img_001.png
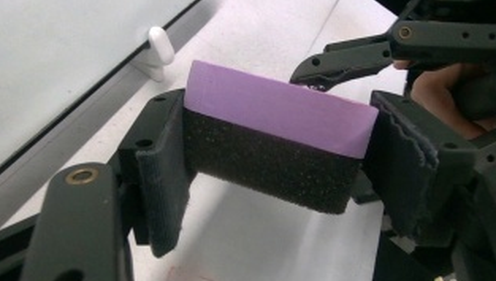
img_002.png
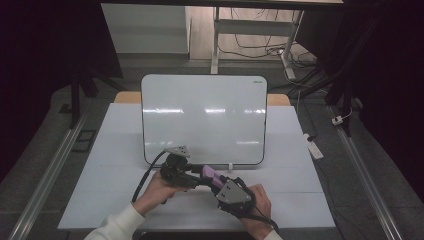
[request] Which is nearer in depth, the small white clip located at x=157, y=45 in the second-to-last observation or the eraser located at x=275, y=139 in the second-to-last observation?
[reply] The eraser
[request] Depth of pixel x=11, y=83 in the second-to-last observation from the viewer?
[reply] 139 millimeters
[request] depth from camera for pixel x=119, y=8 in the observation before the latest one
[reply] 183 millimeters
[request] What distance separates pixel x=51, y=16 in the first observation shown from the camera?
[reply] 151 millimeters
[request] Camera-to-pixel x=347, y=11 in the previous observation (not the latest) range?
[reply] 392 millimeters
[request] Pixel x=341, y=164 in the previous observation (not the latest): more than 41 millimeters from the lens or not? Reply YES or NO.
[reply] YES
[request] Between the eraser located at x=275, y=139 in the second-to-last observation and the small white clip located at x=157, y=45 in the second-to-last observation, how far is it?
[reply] 130 millimeters
